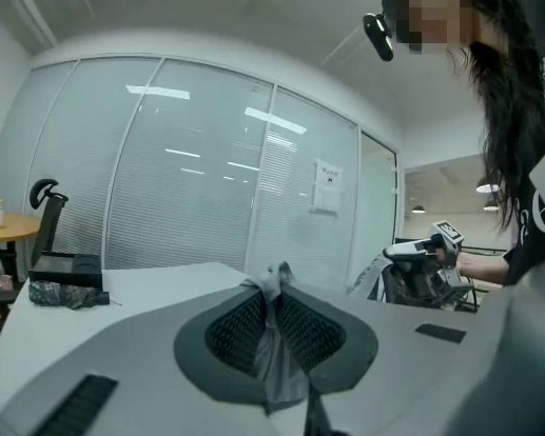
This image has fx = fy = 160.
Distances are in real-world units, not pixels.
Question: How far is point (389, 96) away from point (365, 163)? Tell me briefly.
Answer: The distance is about 5.6 ft.

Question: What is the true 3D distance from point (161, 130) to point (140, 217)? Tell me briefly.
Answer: I get 2.1 ft.

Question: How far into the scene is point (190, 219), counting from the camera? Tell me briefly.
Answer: Approximately 3.4 ft.

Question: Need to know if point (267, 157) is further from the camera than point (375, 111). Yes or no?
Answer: No

